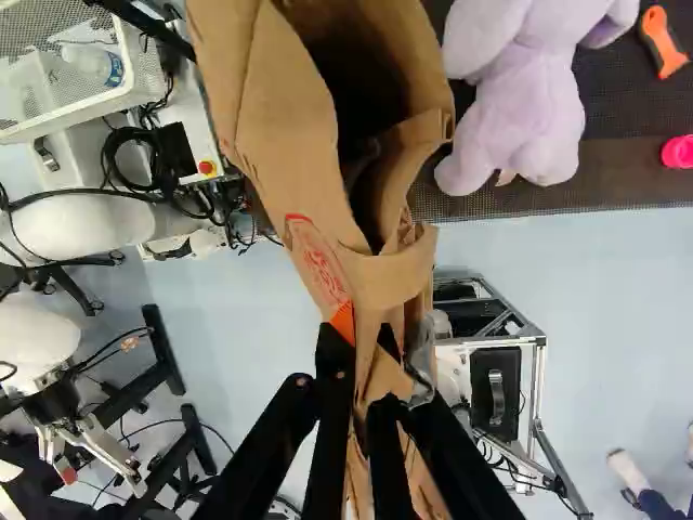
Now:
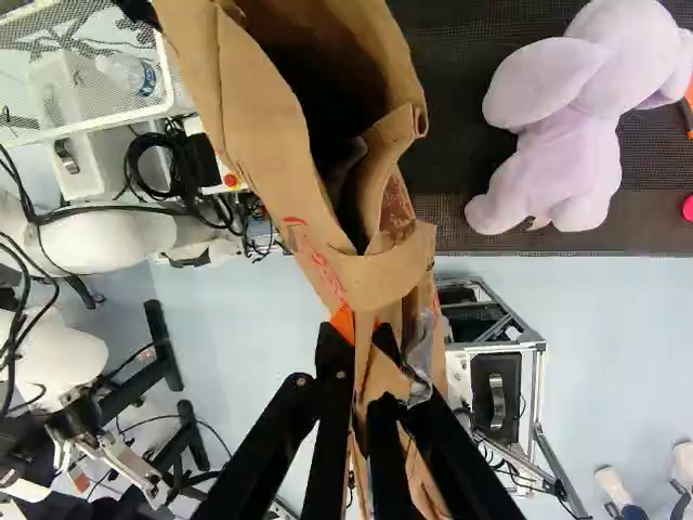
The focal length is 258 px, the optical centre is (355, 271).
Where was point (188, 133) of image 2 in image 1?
[162, 124]
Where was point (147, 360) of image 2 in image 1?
[147, 363]
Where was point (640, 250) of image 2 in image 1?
[619, 203]
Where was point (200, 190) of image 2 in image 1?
[179, 181]
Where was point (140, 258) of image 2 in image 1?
[114, 244]
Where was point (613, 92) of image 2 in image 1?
[556, 20]
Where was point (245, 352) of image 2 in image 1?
[243, 351]
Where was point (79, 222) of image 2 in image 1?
[49, 206]
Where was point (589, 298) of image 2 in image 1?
[586, 274]
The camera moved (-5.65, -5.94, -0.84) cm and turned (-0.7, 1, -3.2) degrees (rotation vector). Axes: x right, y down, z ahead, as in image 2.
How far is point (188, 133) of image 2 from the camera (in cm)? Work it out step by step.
Same point in image 1: (162, 124)
Lens distortion: small
Corrected for the turn = (162, 124) rotated by (0.7, -1, 3.2) degrees = (162, 107)
Disparity in x = 162 − 188 = -26 px
Pixels from centre = 162 − 355 = -193 px
Depth = (focal length × move right − pixels from centre × move ahead) ÷ disparity = (258 × (-5.65) − (-193) × (-0.84)) ÷ (-26) = (-1457.7 − 162.12) ÷ (-26) = -1619.82 ÷ (-26) = 62.3 cm
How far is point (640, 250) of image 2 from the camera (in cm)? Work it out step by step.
Same point in image 1: (619, 203)
Lens distortion: too large to triangulate
Estimated depth ≈ 45.1 cm
